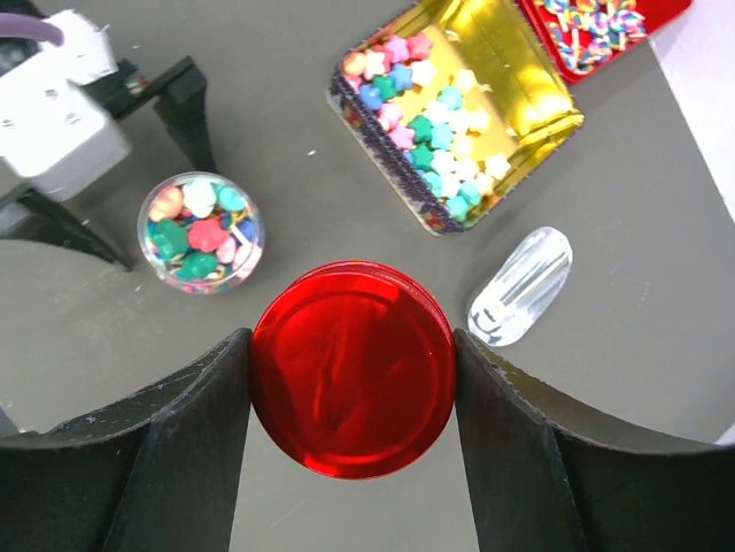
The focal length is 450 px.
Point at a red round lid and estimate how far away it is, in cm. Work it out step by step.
Location: (353, 370)
Opposite edges: (250, 370), (455, 370)
Size in the image = 455 − 250 = 205 px
True size ≈ 6.0 cm
Depth = focal length × true size ÷ size in the image = 450 × 6.0 ÷ 205 = 13.2 cm
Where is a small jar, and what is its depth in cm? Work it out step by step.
Location: (200, 224)
Opposite edges: (166, 180), (236, 285)
Size in the image = √((236 − 166)² + (285 − 180)²) = 126 px
True size ≈ 7.8 cm
Depth = focal length × true size ÷ size in the image = 450 × 7.8 ÷ 126 = 27.9 cm
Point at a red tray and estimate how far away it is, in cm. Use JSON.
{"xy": [536, 16], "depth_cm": 40.1}
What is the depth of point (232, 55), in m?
0.37
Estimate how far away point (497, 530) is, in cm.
9.7
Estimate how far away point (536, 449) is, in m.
0.08
